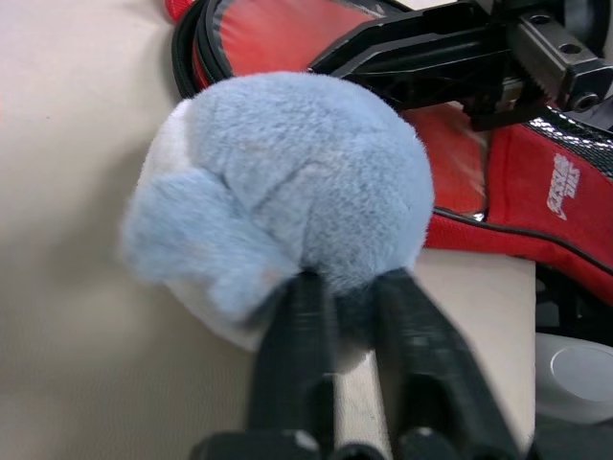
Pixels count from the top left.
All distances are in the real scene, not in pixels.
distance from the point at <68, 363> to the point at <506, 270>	16.6 cm
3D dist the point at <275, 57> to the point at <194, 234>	11.5 cm
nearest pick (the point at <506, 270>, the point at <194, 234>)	the point at <194, 234>
